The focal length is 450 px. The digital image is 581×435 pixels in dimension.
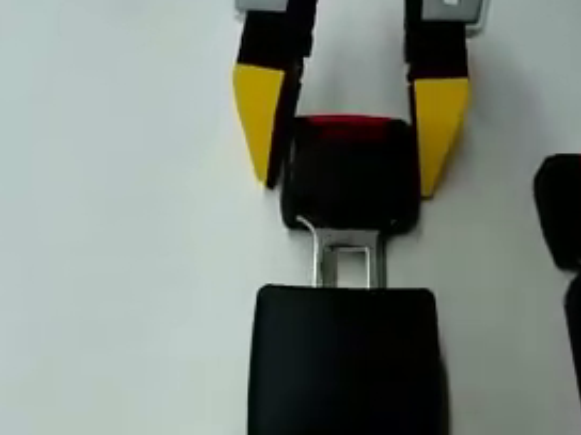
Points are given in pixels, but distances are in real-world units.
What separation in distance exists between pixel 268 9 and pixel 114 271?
0.385 feet

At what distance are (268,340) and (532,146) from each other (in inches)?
6.23

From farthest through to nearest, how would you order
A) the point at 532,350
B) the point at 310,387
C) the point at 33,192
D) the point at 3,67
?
1. the point at 3,67
2. the point at 33,192
3. the point at 532,350
4. the point at 310,387

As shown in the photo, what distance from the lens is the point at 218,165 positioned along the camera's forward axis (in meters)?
0.20

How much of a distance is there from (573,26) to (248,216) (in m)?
0.28

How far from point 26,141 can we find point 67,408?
0.17 m

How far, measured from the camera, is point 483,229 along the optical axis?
16.3 cm

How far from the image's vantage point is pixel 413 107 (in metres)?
0.16

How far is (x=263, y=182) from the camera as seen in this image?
7.20 inches

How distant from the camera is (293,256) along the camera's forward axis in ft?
0.54

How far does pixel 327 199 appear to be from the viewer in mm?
161

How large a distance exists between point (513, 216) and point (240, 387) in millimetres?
123

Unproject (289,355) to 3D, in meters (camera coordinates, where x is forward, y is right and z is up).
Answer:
(0.108, -0.001, -0.034)

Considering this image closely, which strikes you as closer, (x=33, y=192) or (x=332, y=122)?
(x=332, y=122)

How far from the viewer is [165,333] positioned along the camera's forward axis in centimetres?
15.0

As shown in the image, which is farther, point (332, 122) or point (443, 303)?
point (332, 122)

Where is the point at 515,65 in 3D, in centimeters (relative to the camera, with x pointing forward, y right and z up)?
(23.4, 13.1, 9.4)

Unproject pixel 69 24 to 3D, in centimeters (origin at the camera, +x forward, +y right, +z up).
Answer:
(33.2, -19.3, 16.8)

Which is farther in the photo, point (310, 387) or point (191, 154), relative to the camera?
point (191, 154)

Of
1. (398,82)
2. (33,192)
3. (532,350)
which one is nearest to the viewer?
(532,350)

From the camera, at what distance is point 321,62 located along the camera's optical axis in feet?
0.79

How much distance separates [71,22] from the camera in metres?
0.33
